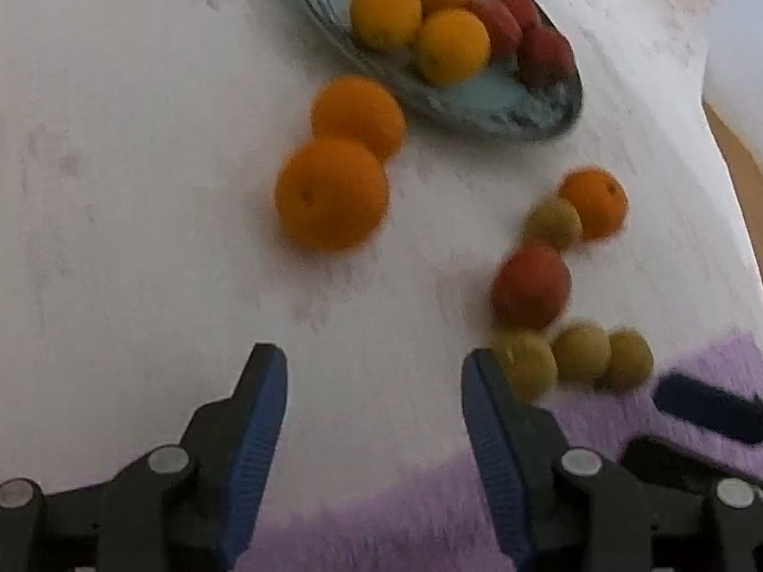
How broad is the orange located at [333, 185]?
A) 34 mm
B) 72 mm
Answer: A) 34 mm
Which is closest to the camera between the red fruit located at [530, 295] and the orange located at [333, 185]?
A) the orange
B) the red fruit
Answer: A) the orange
